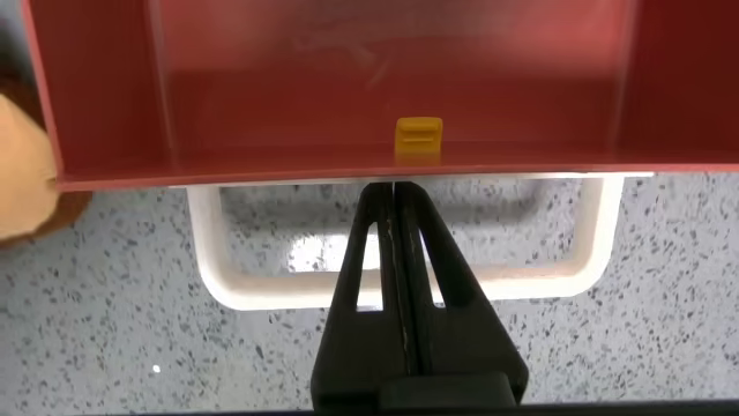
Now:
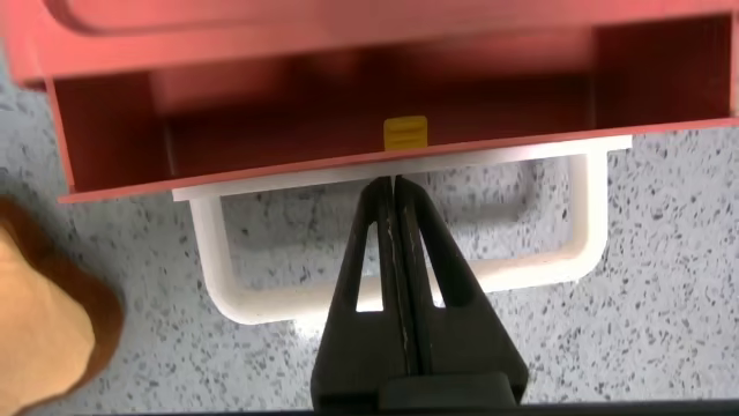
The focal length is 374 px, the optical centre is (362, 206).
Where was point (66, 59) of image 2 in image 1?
out of view
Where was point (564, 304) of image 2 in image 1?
[571, 201]
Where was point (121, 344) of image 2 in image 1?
[98, 197]
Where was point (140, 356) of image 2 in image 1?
[118, 211]
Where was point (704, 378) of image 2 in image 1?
[699, 292]
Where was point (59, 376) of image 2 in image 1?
[27, 211]
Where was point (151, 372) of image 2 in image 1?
[130, 230]
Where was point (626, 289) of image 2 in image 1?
[638, 192]
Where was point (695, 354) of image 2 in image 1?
[695, 267]
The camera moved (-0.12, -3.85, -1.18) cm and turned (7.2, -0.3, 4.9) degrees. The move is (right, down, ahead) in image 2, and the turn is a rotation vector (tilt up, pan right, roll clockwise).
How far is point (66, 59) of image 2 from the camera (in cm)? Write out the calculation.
Match in image 1: out of view, so can't triangulate
Estimated depth ≈ 8.4 cm
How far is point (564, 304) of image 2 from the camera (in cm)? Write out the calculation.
Match in image 1: (571, 201)
Lens distortion: small
Without the rotation = (571, 201) rotated by (-7.2, 0.3, -4.9) degrees = (575, 230)
Parallax in y = 230 − 304 = -74 px
Pixels from centre = 230 − 206 = 24 px
Depth = (focal length × move down − pixels from centre × move ahead) ÷ parallax = (374 × (-3.85) − 24 × (-1.18)) ÷ (-74) = (-1439.9 − (-28.32)) ÷ (-74) = -1411.58 ÷ (-74) = 19.1 cm
